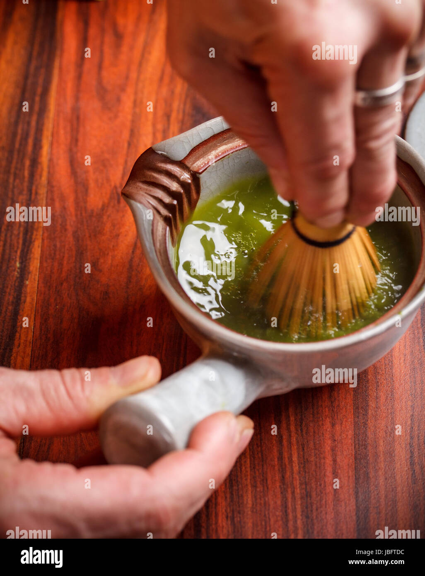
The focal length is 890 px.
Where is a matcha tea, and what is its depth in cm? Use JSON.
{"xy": [237, 246], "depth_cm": 42.8}
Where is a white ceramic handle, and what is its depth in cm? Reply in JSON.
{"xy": [175, 409], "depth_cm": 33.8}
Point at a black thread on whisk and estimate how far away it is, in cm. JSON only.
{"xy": [318, 243], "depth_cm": 38.2}
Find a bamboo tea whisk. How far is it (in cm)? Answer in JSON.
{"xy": [315, 275], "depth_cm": 39.6}
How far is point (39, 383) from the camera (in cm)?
37.0
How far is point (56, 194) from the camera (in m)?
0.479
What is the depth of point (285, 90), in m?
0.302
